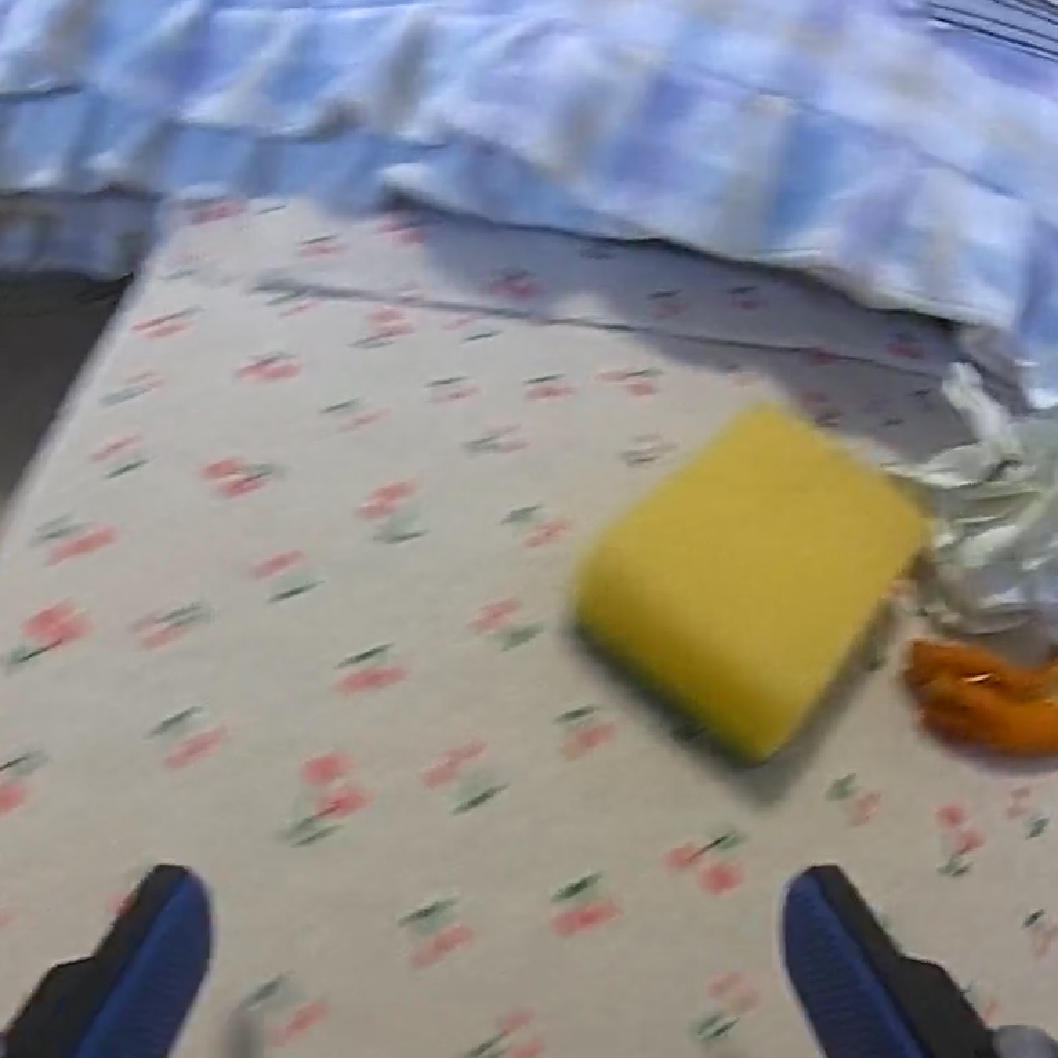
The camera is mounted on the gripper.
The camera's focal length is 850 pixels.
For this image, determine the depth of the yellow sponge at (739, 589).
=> It's 17.7 cm away.
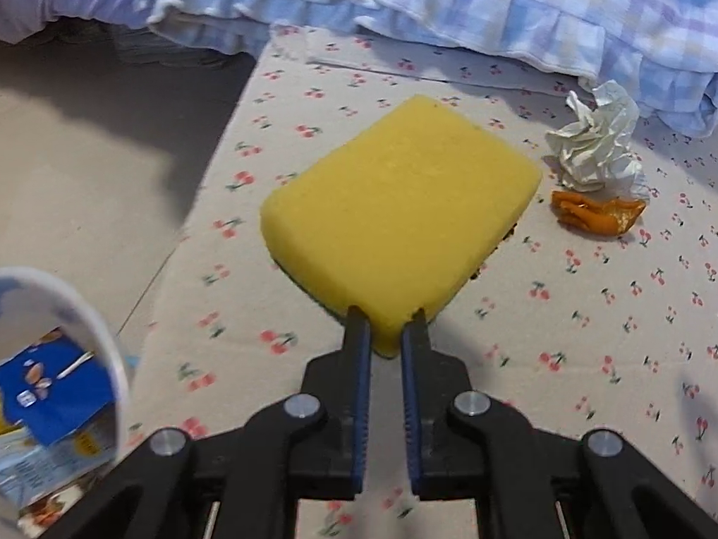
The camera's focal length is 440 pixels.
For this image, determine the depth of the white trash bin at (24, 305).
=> It's 21.1 cm away.
